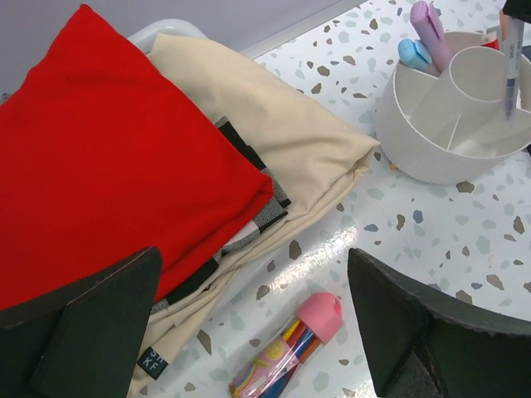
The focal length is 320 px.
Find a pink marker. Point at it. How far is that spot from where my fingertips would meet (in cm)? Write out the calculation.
Where the fingertips would meet: at (252, 255), depth ~ 14.8 cm
Pink marker: at (425, 20), depth ~ 29.5 cm
Ahead = object depth - fingertip depth = 29.5 - 14.8 = 14.7 cm
Right of the fingertips ~ 15.0 cm
Down from the fingertips ~ -19.2 cm
Straight-line distance = sqrt(ahead**2 + right**2 + down**2) = sqrt(14.7**2 + 15.0**2 + (-19.2)**2) = 28.5 cm
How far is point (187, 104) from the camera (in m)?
0.242
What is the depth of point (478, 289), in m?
0.347
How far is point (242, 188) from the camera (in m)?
0.221
